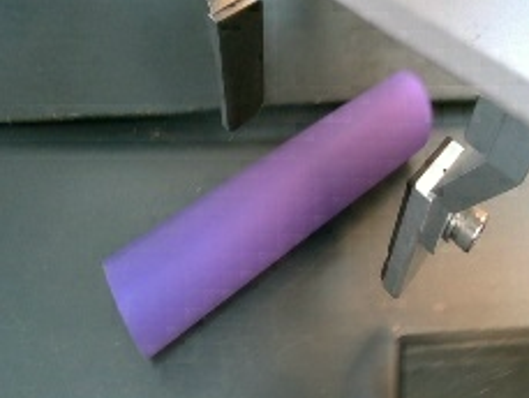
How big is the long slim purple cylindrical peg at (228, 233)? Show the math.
Actual span: about 14.9 cm
Edges: (121, 314), (424, 86)
Span in the image = sqrt((424 - 121)^2 + (314 - 86)^2) = 379 px
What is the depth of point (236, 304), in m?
0.15
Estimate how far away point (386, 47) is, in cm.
19.6
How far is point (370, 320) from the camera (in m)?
0.15
